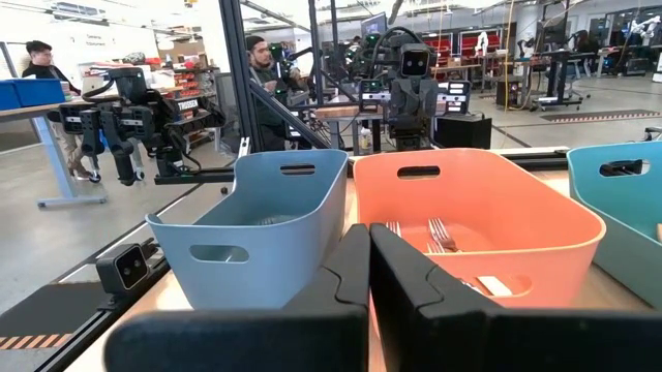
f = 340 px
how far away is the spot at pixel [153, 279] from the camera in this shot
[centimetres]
44 cm

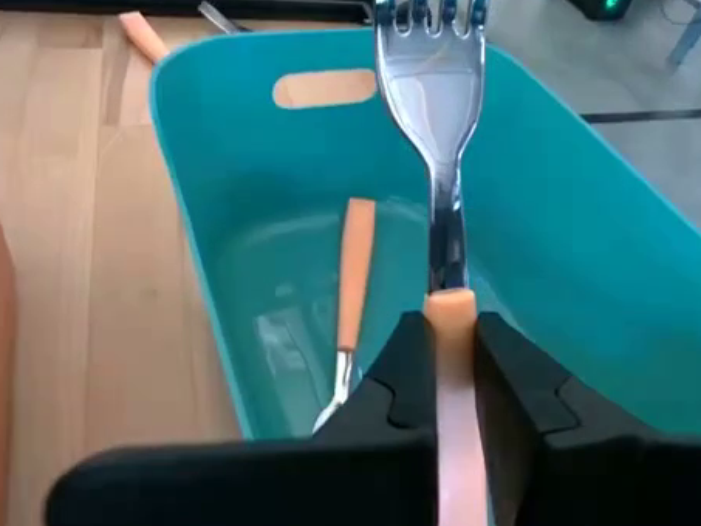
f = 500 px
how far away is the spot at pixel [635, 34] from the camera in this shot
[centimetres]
271 cm

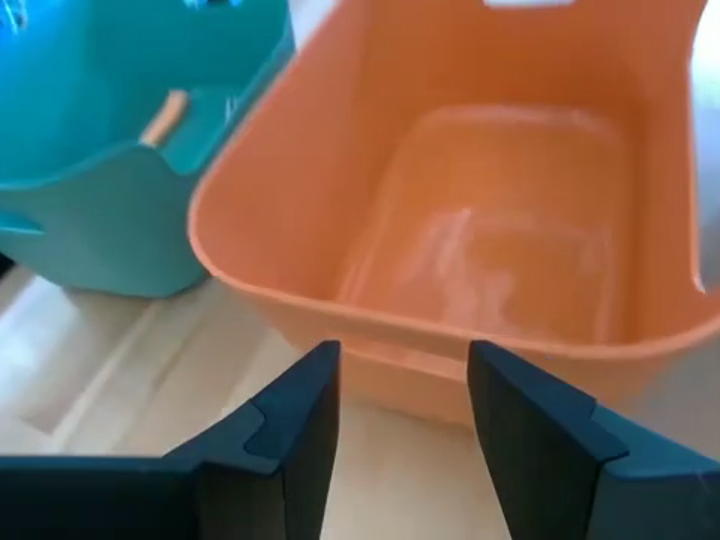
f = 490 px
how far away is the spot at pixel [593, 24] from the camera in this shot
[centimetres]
30 cm

